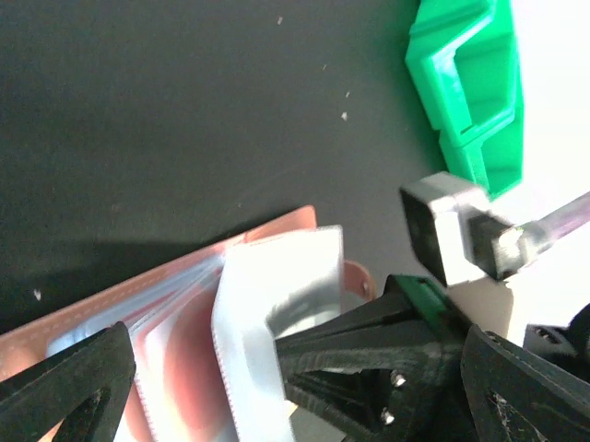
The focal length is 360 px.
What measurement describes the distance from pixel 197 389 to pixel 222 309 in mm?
32

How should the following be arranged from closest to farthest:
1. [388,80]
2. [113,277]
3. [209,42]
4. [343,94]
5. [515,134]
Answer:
[113,277], [209,42], [343,94], [388,80], [515,134]

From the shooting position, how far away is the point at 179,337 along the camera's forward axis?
0.440ft

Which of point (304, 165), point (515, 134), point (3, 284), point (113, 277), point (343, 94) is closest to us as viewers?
point (3, 284)

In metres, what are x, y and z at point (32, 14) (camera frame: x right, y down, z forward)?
(-0.079, -0.063, 0.108)

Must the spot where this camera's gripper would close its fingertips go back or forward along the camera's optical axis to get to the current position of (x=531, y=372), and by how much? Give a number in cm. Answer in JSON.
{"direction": "back", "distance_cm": 2.7}

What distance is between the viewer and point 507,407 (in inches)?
3.06

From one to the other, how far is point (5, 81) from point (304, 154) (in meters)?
0.145

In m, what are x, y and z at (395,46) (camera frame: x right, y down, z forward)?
(0.092, -0.166, 0.335)

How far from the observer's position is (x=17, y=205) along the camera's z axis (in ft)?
0.339

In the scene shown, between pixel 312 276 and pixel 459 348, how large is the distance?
7.5 cm

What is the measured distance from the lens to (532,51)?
25.59 inches

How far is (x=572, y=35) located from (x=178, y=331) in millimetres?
796

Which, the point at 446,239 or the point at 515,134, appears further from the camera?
the point at 515,134

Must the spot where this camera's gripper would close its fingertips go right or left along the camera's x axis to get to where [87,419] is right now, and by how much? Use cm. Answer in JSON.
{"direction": "left", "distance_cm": 4.8}

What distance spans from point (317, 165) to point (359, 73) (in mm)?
99

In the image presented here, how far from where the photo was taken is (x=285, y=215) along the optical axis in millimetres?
201

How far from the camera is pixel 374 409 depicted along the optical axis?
164mm

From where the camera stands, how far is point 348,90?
261mm

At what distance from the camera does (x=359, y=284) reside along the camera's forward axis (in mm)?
240

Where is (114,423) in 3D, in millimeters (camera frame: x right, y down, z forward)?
(-44, 48, 86)

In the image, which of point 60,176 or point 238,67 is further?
point 238,67

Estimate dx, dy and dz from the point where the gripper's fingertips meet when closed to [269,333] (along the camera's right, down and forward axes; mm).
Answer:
(-13, 17, 71)

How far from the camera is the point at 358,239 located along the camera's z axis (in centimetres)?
26.8

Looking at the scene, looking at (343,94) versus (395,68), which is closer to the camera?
(343,94)

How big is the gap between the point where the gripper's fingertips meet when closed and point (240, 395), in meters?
0.061

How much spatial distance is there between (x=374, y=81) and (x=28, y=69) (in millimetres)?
250
